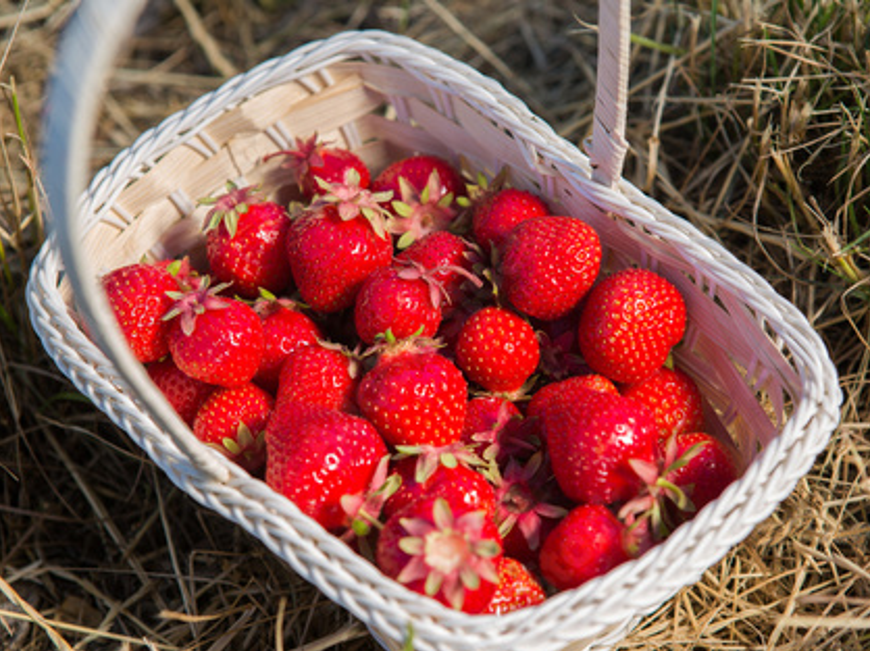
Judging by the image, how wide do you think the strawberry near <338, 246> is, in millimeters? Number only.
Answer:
29
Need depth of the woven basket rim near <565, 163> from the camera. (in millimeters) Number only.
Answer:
348
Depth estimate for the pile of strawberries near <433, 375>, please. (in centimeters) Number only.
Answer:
32.1
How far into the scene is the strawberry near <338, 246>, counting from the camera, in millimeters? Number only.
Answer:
345
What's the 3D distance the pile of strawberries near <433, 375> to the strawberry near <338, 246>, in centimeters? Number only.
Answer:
5.0
